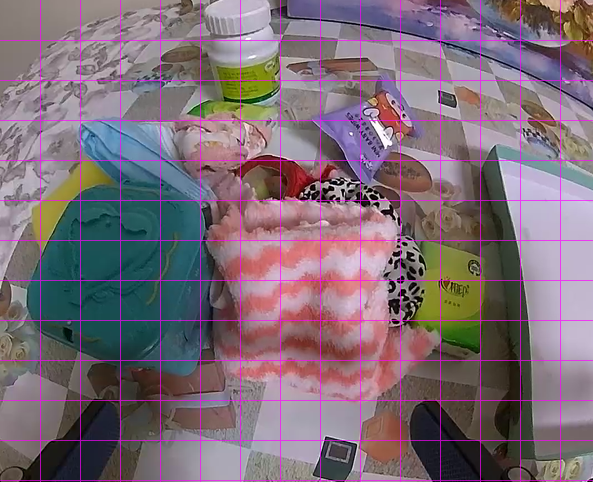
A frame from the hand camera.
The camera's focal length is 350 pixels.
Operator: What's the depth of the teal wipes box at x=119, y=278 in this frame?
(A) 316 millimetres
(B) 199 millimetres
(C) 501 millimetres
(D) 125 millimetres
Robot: D
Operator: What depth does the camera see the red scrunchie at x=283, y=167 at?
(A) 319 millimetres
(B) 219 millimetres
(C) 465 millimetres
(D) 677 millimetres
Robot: B
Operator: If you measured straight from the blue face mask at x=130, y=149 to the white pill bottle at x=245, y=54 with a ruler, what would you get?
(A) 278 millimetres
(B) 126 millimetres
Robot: B
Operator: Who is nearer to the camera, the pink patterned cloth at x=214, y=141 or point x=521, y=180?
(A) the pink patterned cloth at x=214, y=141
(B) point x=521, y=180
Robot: A
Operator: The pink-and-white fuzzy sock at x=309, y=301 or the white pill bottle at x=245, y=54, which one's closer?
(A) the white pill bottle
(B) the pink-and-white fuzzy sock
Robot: B
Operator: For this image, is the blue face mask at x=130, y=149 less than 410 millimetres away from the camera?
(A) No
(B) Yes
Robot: B
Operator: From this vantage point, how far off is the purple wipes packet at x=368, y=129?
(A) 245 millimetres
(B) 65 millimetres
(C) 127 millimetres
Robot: A
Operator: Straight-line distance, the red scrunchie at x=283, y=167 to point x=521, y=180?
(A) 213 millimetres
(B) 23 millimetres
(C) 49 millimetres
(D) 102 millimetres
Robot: A
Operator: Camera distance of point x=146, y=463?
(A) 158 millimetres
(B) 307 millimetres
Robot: A
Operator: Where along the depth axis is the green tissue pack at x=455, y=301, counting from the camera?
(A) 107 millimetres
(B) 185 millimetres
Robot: B
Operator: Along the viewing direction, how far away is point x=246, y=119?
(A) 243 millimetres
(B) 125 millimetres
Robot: A
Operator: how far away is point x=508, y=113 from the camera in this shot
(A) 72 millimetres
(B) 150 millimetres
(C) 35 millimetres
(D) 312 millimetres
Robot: D
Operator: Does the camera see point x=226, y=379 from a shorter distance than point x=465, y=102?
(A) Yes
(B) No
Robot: A
